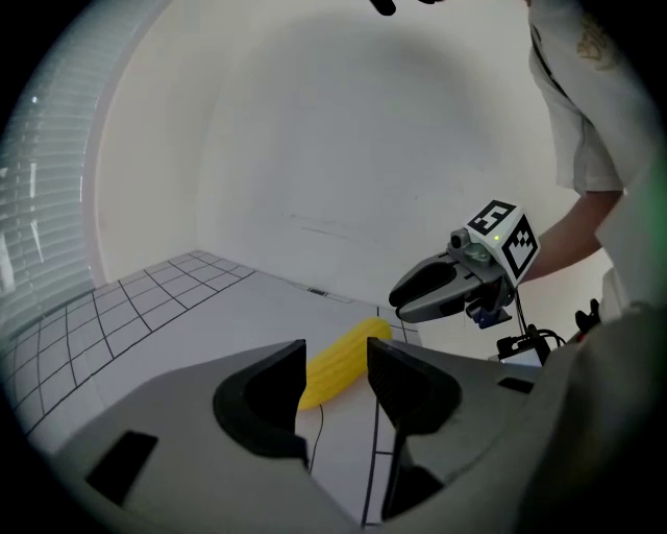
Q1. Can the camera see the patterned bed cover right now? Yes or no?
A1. No.

Q2. Find the distance between the cob at pixel [339, 363] and the camera. Not visible? Then just say n/a.
A2. 0.149m.

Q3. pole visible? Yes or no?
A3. No.

